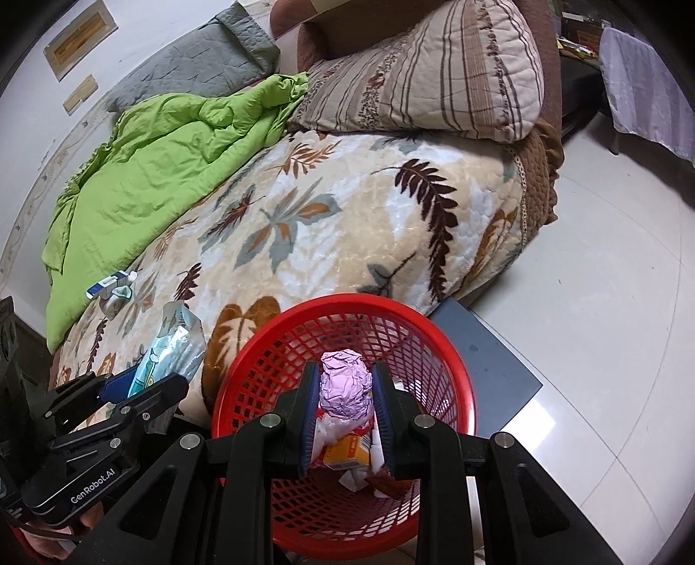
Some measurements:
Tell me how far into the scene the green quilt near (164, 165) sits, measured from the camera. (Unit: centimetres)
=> 60.3
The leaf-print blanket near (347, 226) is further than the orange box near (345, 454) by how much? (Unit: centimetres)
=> 4.6
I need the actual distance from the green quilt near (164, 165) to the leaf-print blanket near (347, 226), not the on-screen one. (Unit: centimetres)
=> 71.1
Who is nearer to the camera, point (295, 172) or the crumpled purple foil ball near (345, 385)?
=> crumpled purple foil ball near (345, 385)
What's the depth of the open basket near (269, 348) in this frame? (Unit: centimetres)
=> 24.3
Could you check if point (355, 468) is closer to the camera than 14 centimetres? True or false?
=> False.
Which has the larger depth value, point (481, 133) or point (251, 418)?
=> point (481, 133)
